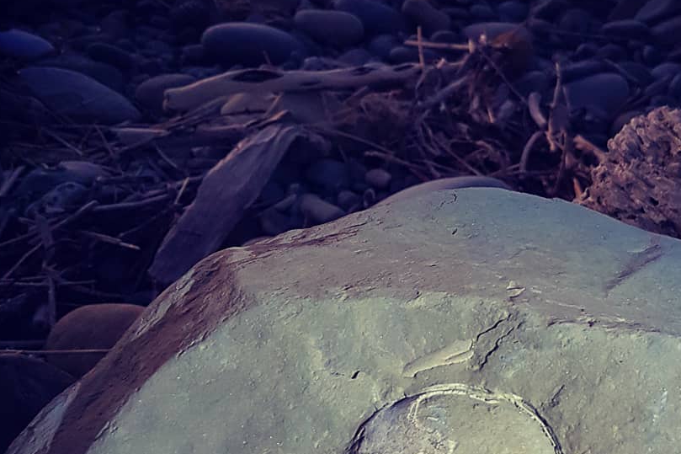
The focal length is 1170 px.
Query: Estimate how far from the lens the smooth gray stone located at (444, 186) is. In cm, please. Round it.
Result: 158 cm
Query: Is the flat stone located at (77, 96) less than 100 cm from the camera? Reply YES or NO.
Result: NO
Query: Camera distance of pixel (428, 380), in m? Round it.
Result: 1.07 m
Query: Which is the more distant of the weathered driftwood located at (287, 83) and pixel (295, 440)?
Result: The weathered driftwood located at (287, 83)
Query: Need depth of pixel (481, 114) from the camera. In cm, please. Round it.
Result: 198 cm
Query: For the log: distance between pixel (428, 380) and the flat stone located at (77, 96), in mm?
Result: 1152 mm
